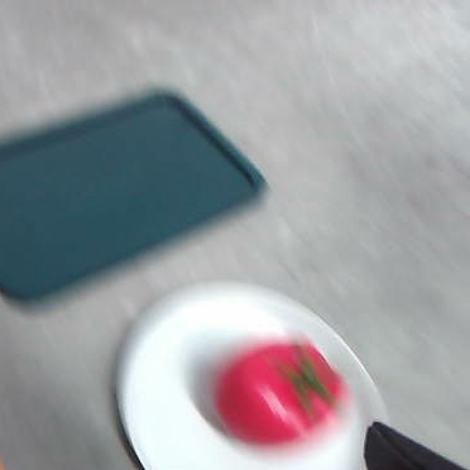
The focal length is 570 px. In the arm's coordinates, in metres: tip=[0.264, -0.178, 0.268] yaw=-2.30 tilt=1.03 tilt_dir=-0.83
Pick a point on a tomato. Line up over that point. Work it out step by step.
Tomato: at (278, 391)
Going straight down, the gripper lands: below the image
Error right in the image ~ 0.105 m
Error up in the image ~ 0.124 m
Image right, in the arm's axes = (cos(yaw), sin(yaw)) = (cos(-2.30), sin(-2.30)) = (-0.666, -0.746)
Image up, in the arm's axes = (-sin(yaw), cos(yaw)) = (0.746, -0.666)
Move = error right * image right + error up * image up = 0.105 * (-0.666, -0.746) + 0.124 * (0.746, -0.666) = (0.023, -0.161) m
Goal = tip + move = (0.264, -0.178) + (0.023, -0.161) = (0.287, -0.339) m
Distance to move = sqrt(0.023**2 + (-0.161)**2) = 0.163 m
Lined up already (within 0.02 m)? 0.163 >= 0.02, so no
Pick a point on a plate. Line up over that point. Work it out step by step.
Plate: at (172, 416)
Going straight down, the gripper lands: below the image
Error right in the image ~ 0.049 m
Error up in the image ~ 0.128 m
Image right, in the arm's axes = (cos(yaw), sin(yaw)) = (cos(-2.30), sin(-2.30)) = (-0.666, -0.746)
Image up, in the arm's axes = (-sin(yaw), cos(yaw)) = (0.746, -0.666)
Move = error right * image right + error up * image up = 0.049 * (-0.666, -0.746) + 0.128 * (0.746, -0.666) = (0.063, -0.122) m
Goal = tip + move = (0.264, -0.178) + (0.063, -0.122) = (0.327, -0.300) m
Distance to move = sqrt(0.063**2 + (-0.122)**2) = 0.137 m
Lined up already (within 0.02 m)? 0.137 >= 0.02, so no
